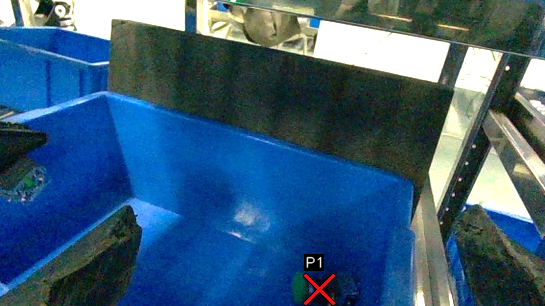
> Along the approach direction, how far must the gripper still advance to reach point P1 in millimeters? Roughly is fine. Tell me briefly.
236 mm more.
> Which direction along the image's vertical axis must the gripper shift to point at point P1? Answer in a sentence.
It's down.
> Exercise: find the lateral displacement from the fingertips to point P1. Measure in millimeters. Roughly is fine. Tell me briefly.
Probably 55 mm right.
